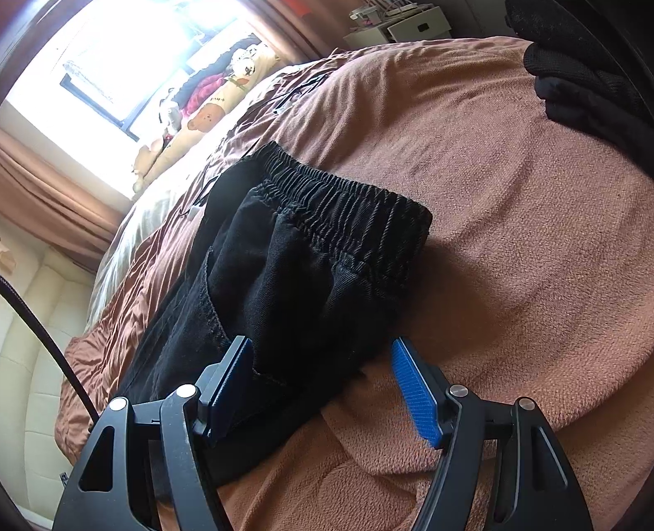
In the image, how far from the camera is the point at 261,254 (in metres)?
0.194

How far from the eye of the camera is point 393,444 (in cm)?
11.0

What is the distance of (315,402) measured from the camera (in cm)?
14.8

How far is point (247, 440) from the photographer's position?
0.153 metres

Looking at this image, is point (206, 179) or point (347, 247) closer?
point (347, 247)

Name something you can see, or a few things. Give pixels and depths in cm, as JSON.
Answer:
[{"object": "elastic waistband", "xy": [346, 203], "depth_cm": 15.7}]

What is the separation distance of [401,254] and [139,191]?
1.520 metres

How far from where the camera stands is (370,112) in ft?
0.908

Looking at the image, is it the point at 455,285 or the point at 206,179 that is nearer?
the point at 455,285

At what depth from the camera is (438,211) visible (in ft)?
0.575

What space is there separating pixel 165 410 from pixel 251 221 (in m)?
0.175

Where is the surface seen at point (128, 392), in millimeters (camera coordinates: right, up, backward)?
(-401, -250, -366)

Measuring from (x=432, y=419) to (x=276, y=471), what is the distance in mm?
130

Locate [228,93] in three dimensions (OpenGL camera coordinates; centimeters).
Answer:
(-50.6, 91.4, -108.6)

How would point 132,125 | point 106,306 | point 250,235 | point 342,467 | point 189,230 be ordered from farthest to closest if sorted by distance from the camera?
point 132,125 → point 106,306 → point 189,230 → point 250,235 → point 342,467

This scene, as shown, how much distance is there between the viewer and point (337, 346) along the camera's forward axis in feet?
0.484

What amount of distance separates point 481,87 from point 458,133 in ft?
0.323

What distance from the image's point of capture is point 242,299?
183 mm
